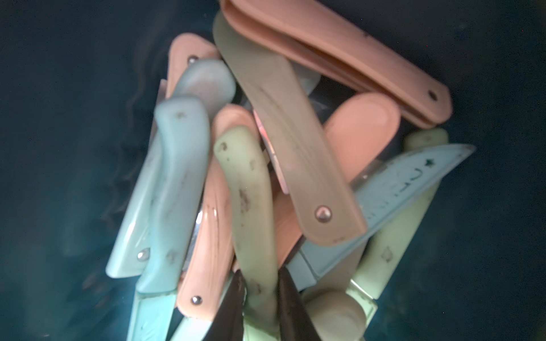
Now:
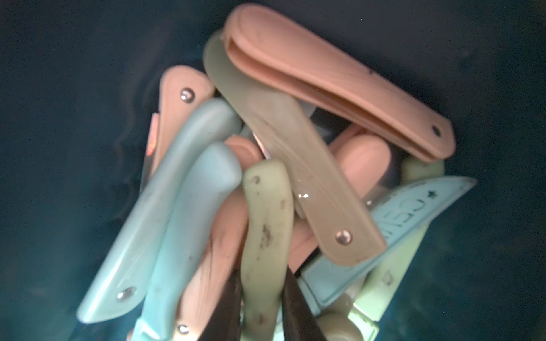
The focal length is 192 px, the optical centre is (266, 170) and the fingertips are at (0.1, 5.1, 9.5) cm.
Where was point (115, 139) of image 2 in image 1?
[126, 102]
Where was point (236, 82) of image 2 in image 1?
[236, 47]
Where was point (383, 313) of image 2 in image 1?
[381, 291]
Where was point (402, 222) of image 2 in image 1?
[399, 192]
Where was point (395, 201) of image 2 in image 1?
[392, 170]
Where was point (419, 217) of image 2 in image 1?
[416, 186]
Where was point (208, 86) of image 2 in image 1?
[213, 54]
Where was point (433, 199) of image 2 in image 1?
[431, 167]
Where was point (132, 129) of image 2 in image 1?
[142, 93]
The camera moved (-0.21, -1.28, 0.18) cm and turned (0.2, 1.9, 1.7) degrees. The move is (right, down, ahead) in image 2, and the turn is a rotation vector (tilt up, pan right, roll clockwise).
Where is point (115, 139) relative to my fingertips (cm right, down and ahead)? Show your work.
In image 1: (126, 102)
Lens distortion: small, but non-square pixels can throw off triangulation
Depth by eye ≈ 8.0 cm
Right of the camera = (x - centre x) * depth / focal length = (115 - 266) * 8.0 / 192 = -6.3 cm
Down from the camera = (y - centre y) * depth / focal length = (139 - 170) * 8.0 / 192 = -1.3 cm
From the fingertips = (right, down, depth) - fingertips = (-6.3, -1.3, 8.0) - (0.1, 5.1, 9.5) = (-6.4, -6.4, -1.5) cm
Would the fingertips close on that exact spot? no
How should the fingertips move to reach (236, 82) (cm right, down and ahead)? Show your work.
In image 1: (236, 47)
Lens distortion: small, but non-square pixels can throw off triangulation
Depth by eye ≈ 7.7 cm
Right of the camera ≈ -1.2 cm
Down from the camera ≈ -3.3 cm
From the fingertips = (right, down, depth) - fingertips = (-1.2, -3.3, 7.7) - (0.1, 5.1, 9.5) = (-1.3, -8.4, -1.8) cm
Would the fingertips close on that exact spot? no
